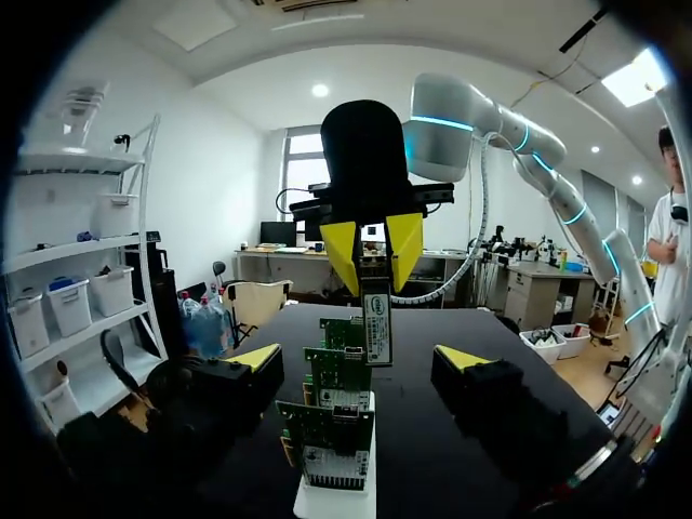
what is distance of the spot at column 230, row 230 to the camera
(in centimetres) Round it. 258 centimetres
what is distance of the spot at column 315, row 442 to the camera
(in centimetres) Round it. 13 centimetres
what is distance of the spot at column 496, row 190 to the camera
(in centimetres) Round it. 259 centimetres
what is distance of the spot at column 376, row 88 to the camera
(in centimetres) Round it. 189 centimetres
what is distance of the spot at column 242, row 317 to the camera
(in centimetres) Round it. 139 centimetres
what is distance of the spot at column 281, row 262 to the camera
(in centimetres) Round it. 319 centimetres
